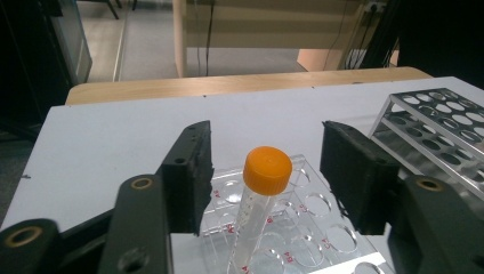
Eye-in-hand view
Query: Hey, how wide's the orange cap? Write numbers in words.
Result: two centimetres
